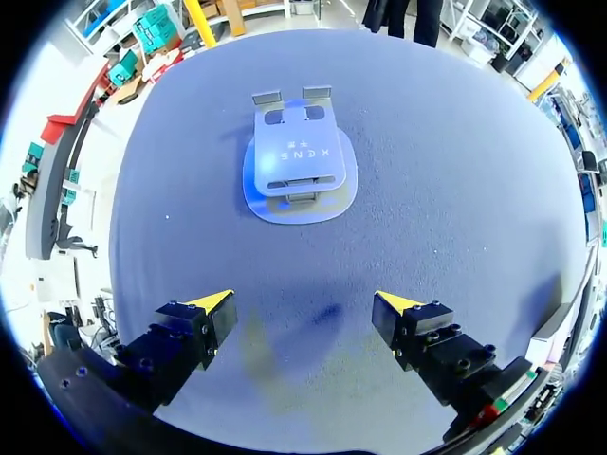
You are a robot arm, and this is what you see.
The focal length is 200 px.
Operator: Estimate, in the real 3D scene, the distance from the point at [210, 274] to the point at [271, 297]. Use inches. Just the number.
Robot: 1.9
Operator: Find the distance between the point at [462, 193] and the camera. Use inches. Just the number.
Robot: 5.3
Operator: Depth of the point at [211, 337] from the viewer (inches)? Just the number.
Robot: 3.0
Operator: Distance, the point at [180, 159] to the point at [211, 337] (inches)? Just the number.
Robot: 5.9
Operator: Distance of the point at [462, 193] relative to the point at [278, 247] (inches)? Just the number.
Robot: 6.3
